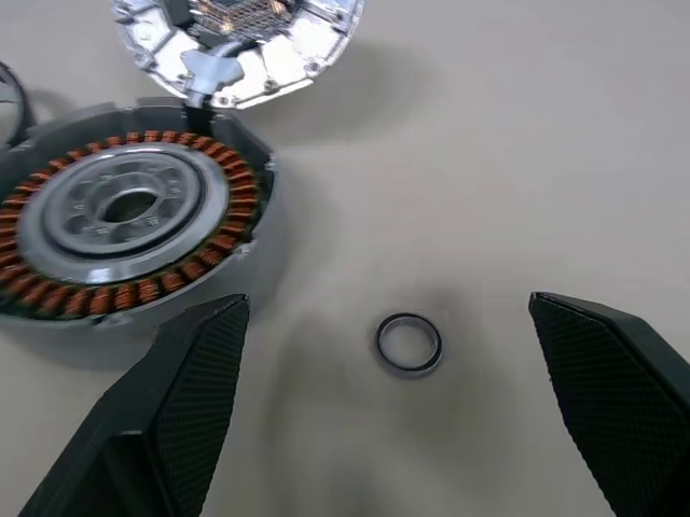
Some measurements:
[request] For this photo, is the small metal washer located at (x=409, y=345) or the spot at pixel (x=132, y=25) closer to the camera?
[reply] small metal washer located at (x=409, y=345)
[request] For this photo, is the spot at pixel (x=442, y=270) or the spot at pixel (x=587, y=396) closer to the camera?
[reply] spot at pixel (x=587, y=396)
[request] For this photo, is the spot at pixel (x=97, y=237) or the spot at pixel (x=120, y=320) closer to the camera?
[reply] spot at pixel (x=120, y=320)
